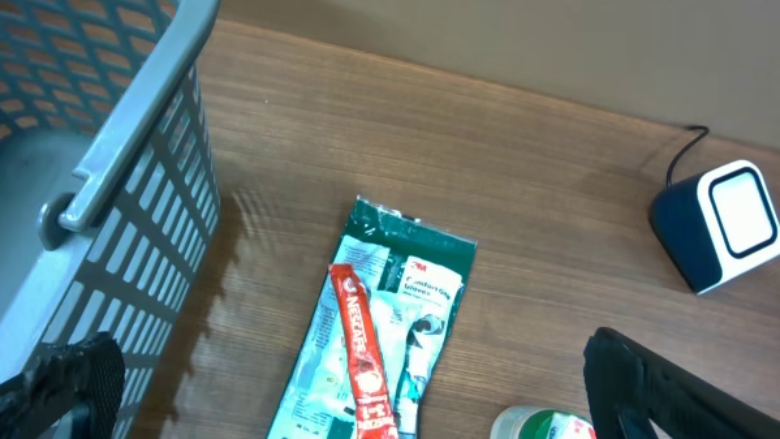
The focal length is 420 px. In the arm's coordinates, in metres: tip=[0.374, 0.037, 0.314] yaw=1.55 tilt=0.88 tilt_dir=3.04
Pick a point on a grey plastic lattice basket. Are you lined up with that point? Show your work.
Grey plastic lattice basket: pixel (74, 42)
Where the gripper would land if lowered straight down: (328, 383)
Offset right in the image: about -0.222 m
Offset up in the image: about 0.250 m
Image right, in the arm's axes = (cos(yaw), sin(yaw)) = (cos(1.55), sin(1.55)) = (0.021, 1.000)
Image up, in the arm's axes = (-sin(yaw), cos(yaw)) = (-1.000, 0.021)
Move = offset right * image right + offset up * image up = -0.222 * (0.021, 1.000) + 0.250 * (-1.000, 0.021) = (-0.255, -0.217) m
New position = tip + move = (0.374, 0.037) + (-0.255, -0.217) = (0.119, -0.180) m
Distance to move = sqrt((-0.255)^2 + (-0.217)^2) = 0.335 m
Lined up (within 0.02 m)? 0.335 >= 0.02, so no
